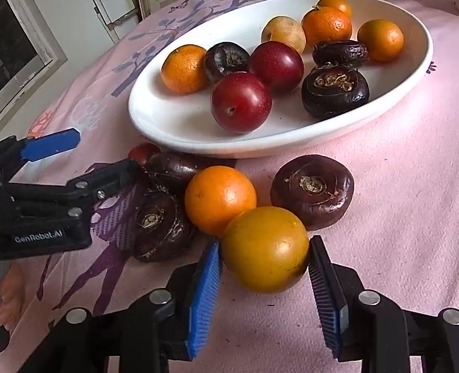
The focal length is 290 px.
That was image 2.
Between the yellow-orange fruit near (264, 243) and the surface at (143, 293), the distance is 89 mm.
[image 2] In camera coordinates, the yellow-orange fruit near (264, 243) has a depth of 106 mm.
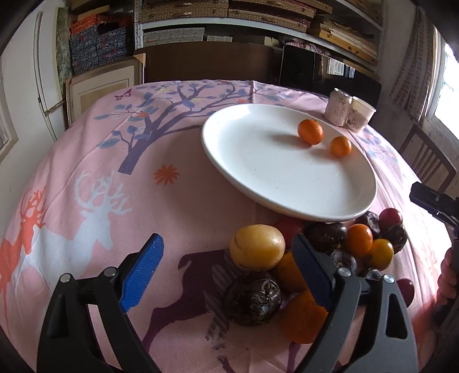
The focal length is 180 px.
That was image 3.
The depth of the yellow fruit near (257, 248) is 116 mm.
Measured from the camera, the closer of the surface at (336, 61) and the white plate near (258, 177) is the white plate near (258, 177).
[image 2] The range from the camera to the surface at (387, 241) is 120 mm.
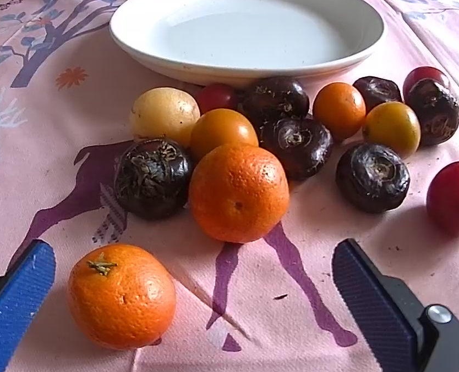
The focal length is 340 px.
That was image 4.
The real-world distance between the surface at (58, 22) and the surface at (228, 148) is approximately 372 mm.
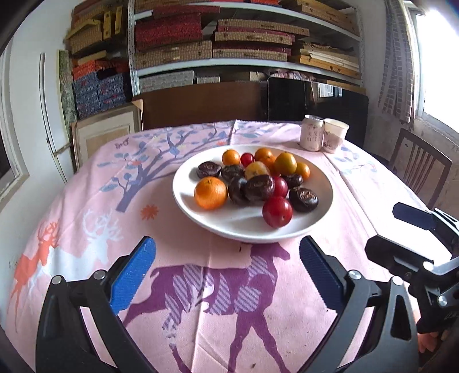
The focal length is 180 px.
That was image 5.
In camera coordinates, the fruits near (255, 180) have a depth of 229 mm.
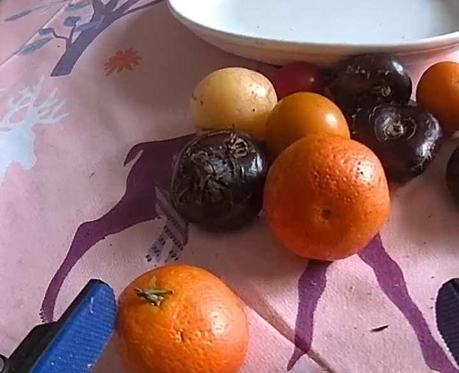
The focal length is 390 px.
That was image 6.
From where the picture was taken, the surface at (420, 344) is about 119 mm away.
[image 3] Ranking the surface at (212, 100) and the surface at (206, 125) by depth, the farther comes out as the surface at (212, 100).
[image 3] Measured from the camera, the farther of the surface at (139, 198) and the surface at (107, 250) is the surface at (139, 198).
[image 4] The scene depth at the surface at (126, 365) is 127 mm.
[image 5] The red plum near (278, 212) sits 204 mm from the camera.
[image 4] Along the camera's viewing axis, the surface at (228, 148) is 150 mm out.
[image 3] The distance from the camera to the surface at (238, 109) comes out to 279 mm.
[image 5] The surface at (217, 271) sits 182 mm from the camera.
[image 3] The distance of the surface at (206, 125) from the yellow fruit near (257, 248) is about 166 mm.
